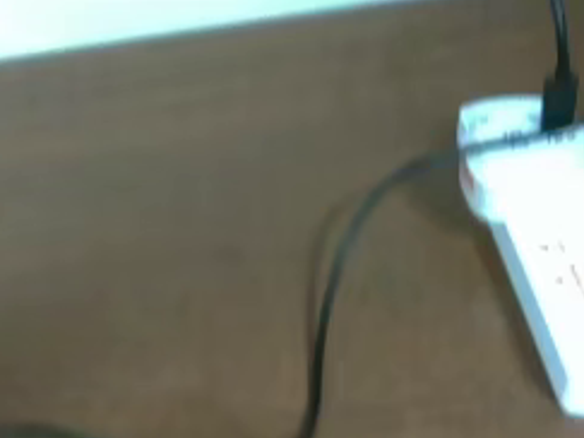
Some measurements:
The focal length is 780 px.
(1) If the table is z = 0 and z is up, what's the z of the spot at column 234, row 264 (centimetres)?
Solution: Its height is 0.0 cm.
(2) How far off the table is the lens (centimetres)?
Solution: The camera is at 30.2 cm.
